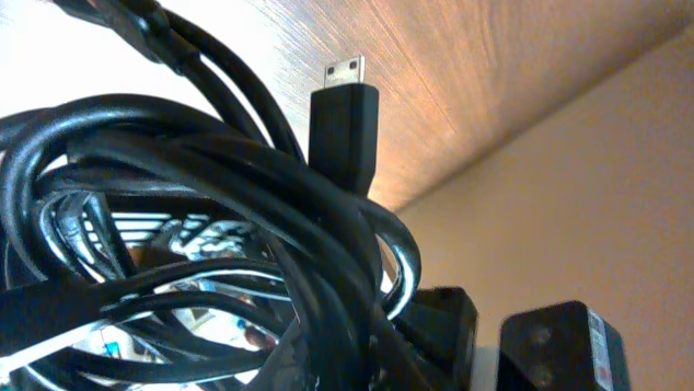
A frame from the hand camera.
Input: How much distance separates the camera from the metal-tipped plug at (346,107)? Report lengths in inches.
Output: 3.8
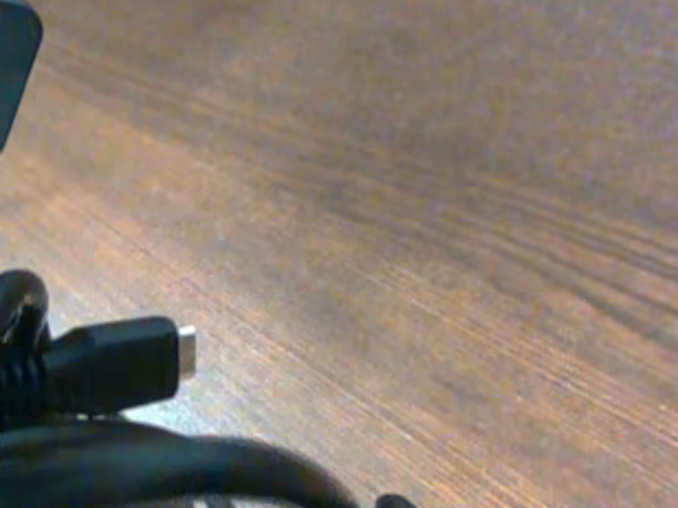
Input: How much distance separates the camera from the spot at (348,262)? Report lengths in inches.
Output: 12.3
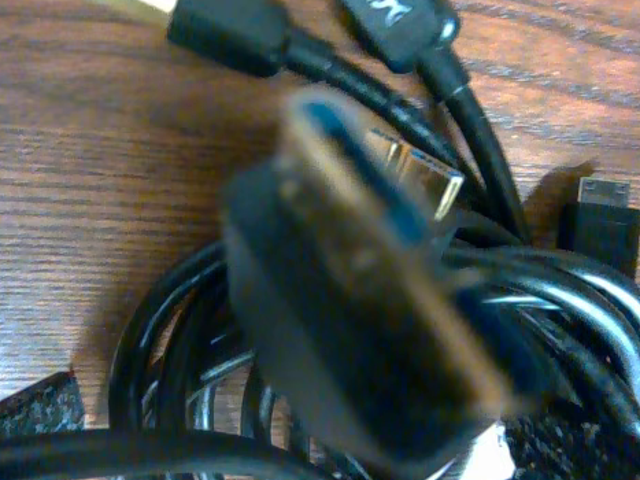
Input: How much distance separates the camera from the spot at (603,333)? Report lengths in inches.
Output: 3.6
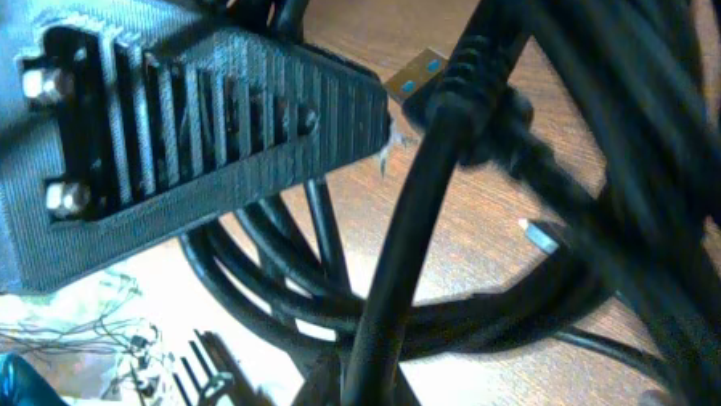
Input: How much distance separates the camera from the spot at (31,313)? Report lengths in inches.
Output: 87.0
